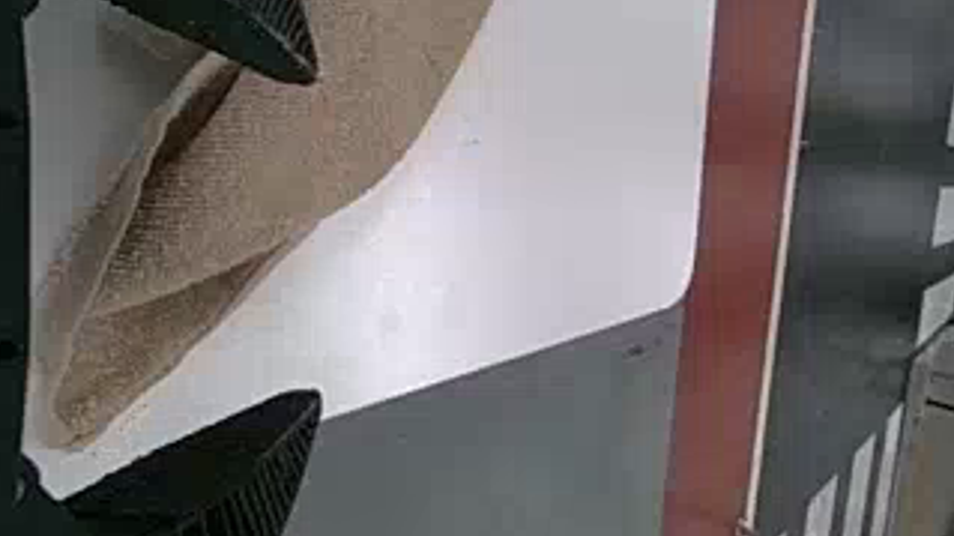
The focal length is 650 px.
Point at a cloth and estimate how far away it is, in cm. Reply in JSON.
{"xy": [261, 154], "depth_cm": 25.3}
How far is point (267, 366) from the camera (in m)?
0.288
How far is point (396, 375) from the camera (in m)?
0.344
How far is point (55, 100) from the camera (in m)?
0.216
